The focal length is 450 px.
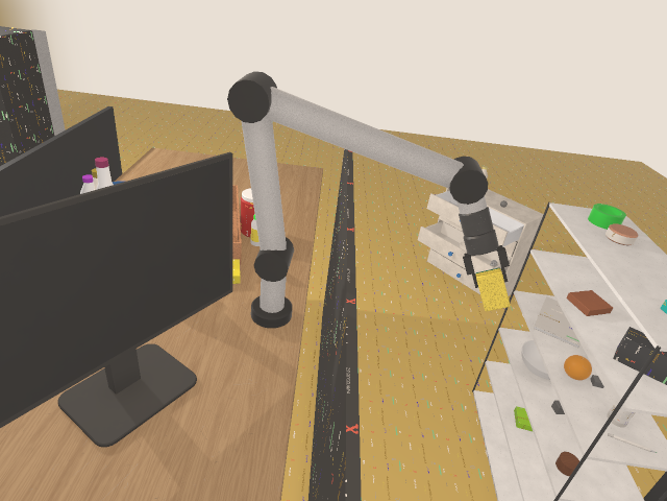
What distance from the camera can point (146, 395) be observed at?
90.1cm

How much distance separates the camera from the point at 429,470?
1796mm

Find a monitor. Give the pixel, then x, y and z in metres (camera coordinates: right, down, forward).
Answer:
(110, 294), at (-0.384, 0.076, 0.777)

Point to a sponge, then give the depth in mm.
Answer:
(492,289), 1042 mm

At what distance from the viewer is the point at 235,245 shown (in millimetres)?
1303

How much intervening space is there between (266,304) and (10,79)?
1722mm

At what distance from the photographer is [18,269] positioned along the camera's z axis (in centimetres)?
63.1

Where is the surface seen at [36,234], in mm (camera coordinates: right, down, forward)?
(-416, -23, 633)

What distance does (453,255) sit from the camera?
2.709 meters

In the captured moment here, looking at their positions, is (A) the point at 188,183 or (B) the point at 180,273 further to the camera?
(B) the point at 180,273

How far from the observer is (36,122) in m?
2.152

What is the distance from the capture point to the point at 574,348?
158.8cm

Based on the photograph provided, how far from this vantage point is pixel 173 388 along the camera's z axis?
92.2cm

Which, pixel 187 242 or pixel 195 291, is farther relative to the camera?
pixel 195 291

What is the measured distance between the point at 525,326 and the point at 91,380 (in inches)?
93.92

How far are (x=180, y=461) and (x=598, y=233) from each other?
54.59 inches

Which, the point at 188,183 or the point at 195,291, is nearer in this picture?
the point at 188,183

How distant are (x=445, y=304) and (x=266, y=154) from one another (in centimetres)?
207.4

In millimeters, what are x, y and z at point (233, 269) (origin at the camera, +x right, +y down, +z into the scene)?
(-280, 54, 1268)
